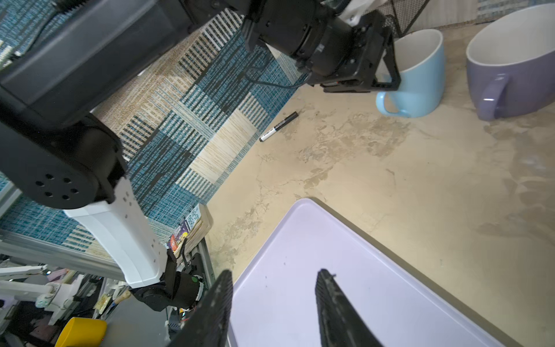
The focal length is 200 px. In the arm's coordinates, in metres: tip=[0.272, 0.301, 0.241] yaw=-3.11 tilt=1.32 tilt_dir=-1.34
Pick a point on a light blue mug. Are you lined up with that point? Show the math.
Light blue mug: at (419, 48)
Going straight down, the gripper lands at: (390, 337)
Error right in the image: about 0.196 m
Error up in the image: about 0.315 m
Image right, in the arm's axes = (cos(yaw), sin(yaw)) = (cos(-3.11), sin(-3.11)) = (-1.000, -0.032)
Image up, in the arm's axes = (-sin(yaw), cos(yaw)) = (0.032, -1.000)
Move = error right * image right + error up * image up = 0.196 * (-1.000, -0.032) + 0.315 * (0.032, -1.000) = (-0.186, -0.321) m
New position = tip + move = (0.272, 0.301) + (-0.186, -0.321) = (0.086, -0.020) m
Length of the move = sqrt((-0.186)^2 + (-0.321)^2) = 0.371 m
Lined up (within 0.02 m)? 0.371 >= 0.02, so no
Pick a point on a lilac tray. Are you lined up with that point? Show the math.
Lilac tray: at (407, 316)
Going straight down, the gripper lands at: (390, 337)
Error right in the image: about 0.024 m
Error up in the image: about 0.015 m
Image right, in the arm's axes = (cos(yaw), sin(yaw)) = (cos(-3.11), sin(-3.11)) = (-1.000, -0.032)
Image up, in the arm's axes = (-sin(yaw), cos(yaw)) = (0.032, -1.000)
Move = error right * image right + error up * image up = 0.024 * (-1.000, -0.032) + 0.015 * (0.032, -1.000) = (-0.024, -0.016) m
New position = tip + move = (0.272, 0.301) + (-0.024, -0.016) = (0.248, 0.285) m
Length of the move = sqrt((-0.024)^2 + (-0.016)^2) = 0.029 m
Lined up (within 0.02 m)? 0.029 >= 0.02, so no
